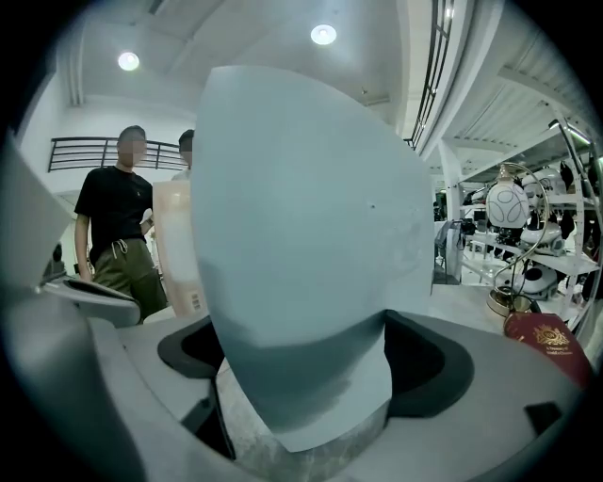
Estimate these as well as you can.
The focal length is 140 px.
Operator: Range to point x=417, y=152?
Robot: 2.69 m
